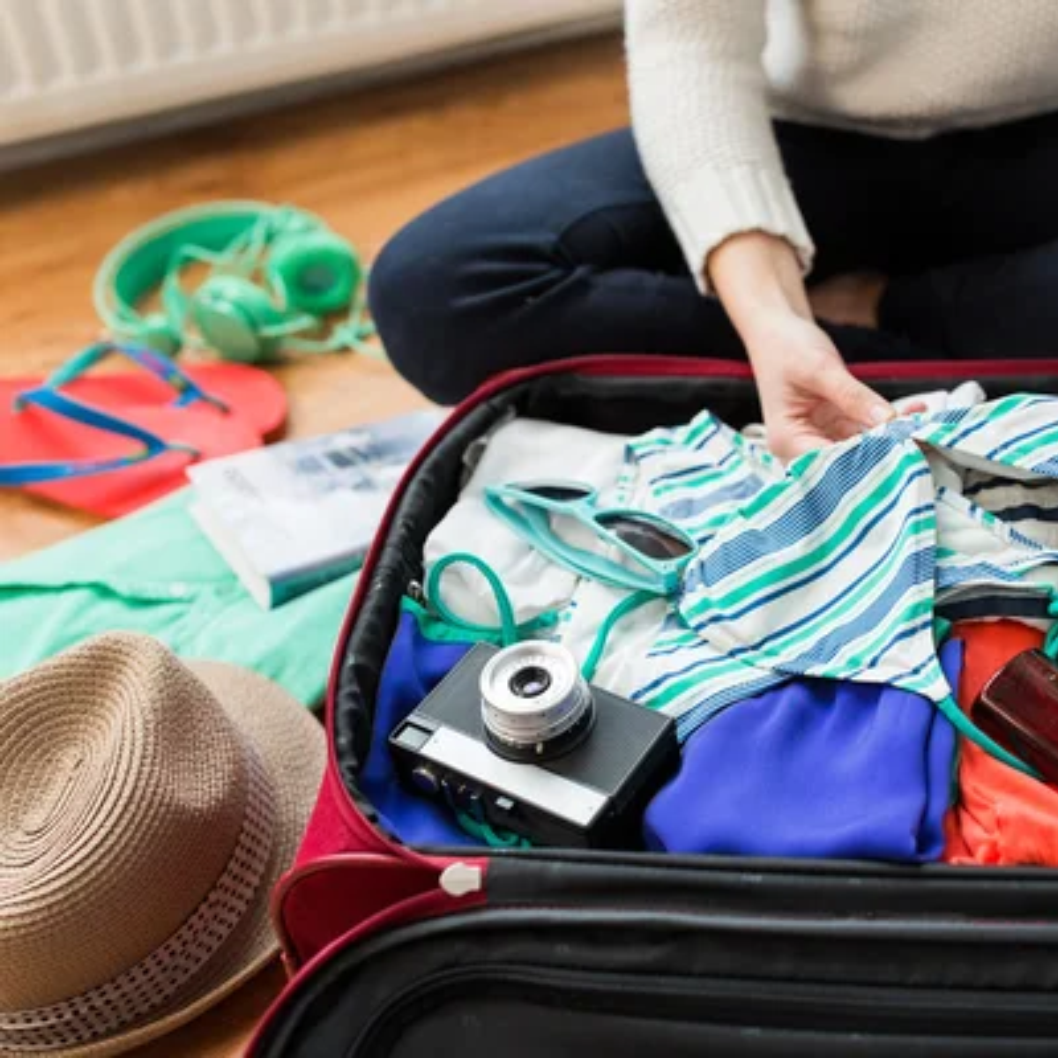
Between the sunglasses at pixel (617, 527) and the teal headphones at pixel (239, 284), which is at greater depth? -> The teal headphones.
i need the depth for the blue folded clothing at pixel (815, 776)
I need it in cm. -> 104.7 cm.
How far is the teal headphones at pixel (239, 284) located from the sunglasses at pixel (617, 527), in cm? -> 53.9 cm.
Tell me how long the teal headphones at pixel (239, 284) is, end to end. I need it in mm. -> 201 mm.
